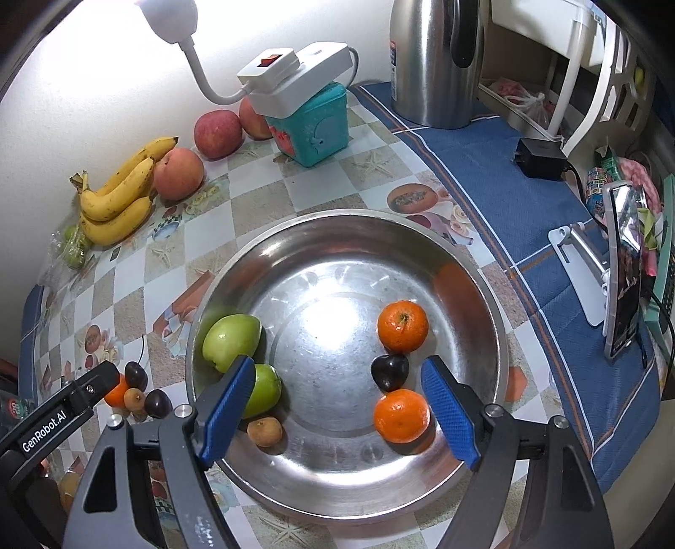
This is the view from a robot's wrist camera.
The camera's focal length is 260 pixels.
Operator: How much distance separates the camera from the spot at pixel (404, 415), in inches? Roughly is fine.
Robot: Depth: 6 inches.
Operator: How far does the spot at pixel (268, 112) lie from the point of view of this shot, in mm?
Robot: It's 194 millimetres away.
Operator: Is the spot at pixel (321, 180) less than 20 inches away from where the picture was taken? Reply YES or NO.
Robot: YES
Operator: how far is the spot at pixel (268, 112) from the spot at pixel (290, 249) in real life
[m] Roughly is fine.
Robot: Best guess: 0.14 metres.
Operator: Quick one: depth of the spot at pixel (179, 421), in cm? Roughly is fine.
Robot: It's 6 centimetres away.
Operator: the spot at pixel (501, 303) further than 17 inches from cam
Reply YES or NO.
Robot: NO
